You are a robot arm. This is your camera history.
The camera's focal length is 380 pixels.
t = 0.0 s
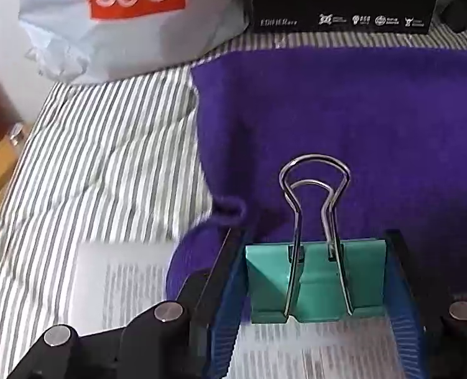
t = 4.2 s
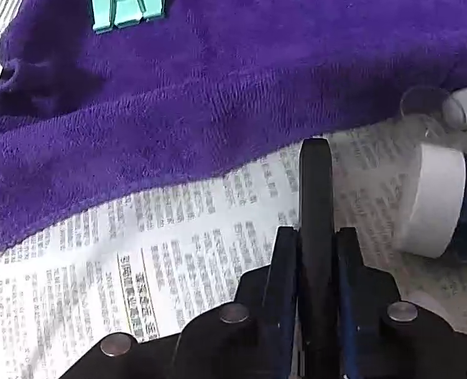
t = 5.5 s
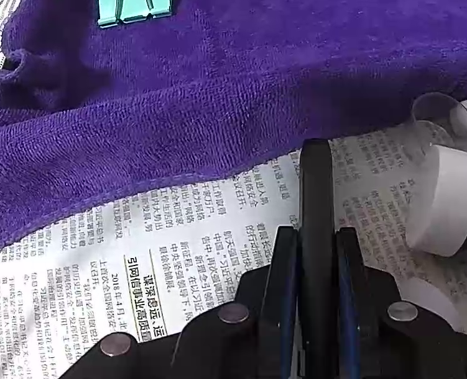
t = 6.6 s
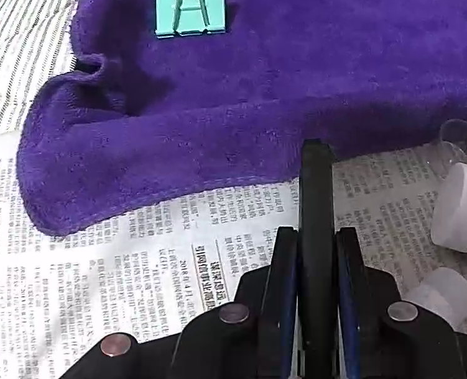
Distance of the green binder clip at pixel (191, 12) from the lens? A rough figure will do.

~205 millimetres

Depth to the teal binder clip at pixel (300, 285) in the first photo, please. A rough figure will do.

~110 millimetres

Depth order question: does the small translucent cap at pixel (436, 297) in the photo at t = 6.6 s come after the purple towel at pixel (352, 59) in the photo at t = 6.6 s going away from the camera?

nope

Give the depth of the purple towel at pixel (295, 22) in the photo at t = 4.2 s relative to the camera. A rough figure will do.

~174 millimetres

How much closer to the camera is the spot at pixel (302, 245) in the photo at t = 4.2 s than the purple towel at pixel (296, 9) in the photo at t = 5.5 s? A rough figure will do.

73 millimetres

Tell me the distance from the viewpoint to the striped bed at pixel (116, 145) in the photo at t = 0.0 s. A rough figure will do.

~325 millimetres

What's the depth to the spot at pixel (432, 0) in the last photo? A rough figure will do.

~225 millimetres

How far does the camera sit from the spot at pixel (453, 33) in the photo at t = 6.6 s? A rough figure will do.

~206 millimetres

